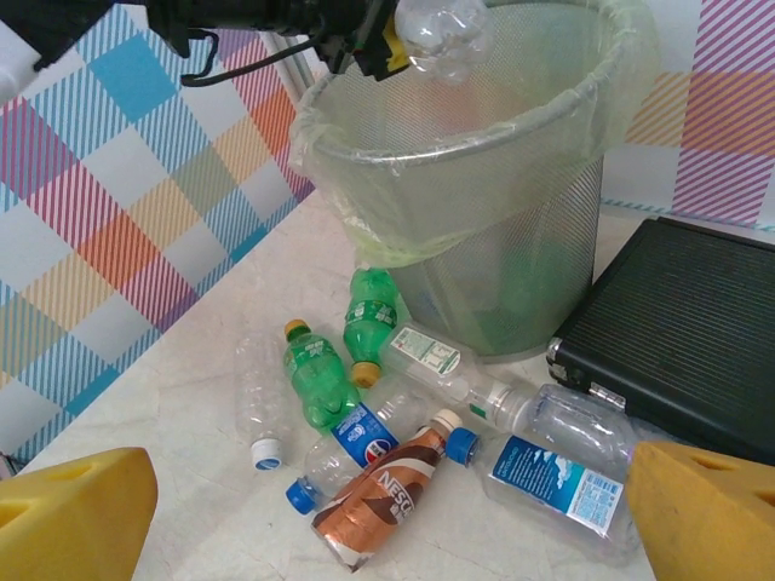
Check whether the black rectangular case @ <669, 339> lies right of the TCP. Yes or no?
yes
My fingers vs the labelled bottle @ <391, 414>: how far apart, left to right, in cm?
0.6 cm to the right
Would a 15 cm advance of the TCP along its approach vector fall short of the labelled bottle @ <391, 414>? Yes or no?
yes
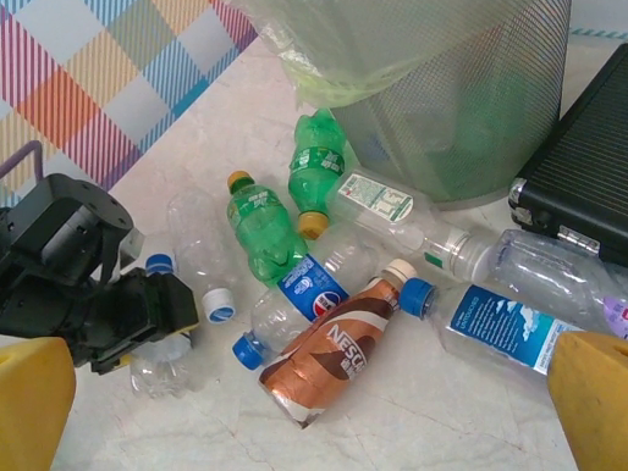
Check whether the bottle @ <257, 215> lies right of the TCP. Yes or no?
no
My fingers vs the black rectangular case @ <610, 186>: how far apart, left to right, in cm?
23.4 cm to the right
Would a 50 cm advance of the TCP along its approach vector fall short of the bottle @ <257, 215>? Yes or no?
no
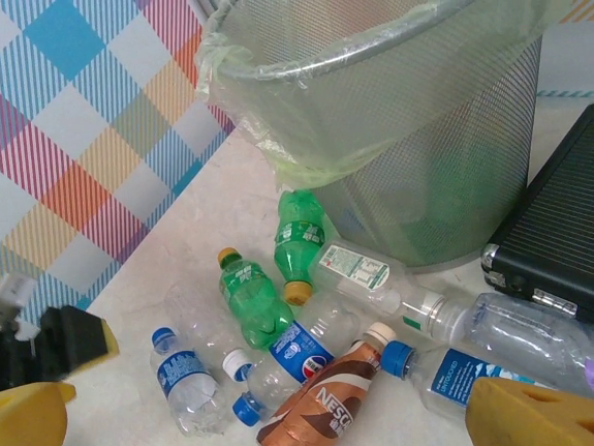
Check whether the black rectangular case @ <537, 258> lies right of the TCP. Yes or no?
yes
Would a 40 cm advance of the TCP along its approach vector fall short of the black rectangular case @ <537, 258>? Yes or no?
no
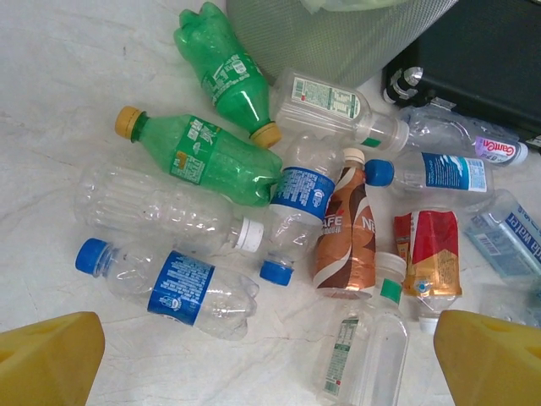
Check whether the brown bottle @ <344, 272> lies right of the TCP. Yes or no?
yes
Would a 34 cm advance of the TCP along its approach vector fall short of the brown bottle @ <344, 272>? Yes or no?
no
